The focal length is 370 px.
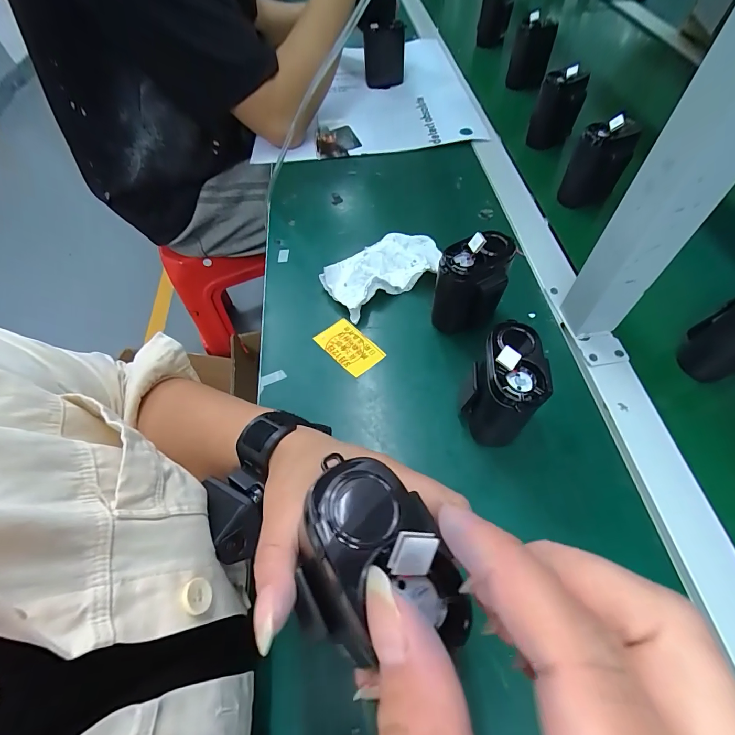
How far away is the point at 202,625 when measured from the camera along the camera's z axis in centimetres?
17.2

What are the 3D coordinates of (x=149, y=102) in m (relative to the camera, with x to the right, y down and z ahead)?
(-0.345, -0.419, 0.591)

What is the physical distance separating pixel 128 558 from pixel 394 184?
1.652 feet

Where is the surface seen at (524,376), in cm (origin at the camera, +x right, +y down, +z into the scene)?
(10.6, 0.6, 25.2)

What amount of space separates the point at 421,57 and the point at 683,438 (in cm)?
73.4

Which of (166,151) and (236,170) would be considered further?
(236,170)

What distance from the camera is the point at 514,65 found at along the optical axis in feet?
1.99

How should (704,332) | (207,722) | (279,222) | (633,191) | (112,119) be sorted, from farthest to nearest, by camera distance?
1. (112,119)
2. (279,222)
3. (704,332)
4. (633,191)
5. (207,722)

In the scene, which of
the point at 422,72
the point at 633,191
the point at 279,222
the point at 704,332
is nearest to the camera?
the point at 633,191

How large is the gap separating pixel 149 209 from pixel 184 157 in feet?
0.42

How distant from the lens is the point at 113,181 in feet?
2.21

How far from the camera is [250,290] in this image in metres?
1.29

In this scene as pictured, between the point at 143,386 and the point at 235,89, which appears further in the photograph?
the point at 235,89

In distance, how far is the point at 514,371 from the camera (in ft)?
0.82

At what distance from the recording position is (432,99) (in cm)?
69.0

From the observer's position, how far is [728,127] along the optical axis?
0.655 feet

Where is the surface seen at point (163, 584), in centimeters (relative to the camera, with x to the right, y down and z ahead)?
(-9.2, 9.7, 16.8)

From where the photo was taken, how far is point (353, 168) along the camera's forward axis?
538 mm

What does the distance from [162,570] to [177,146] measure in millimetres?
697

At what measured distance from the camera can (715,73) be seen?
19.3 cm

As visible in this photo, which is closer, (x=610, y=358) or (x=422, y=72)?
(x=610, y=358)

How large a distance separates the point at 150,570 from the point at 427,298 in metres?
0.32

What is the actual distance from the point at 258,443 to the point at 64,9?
1.992 feet
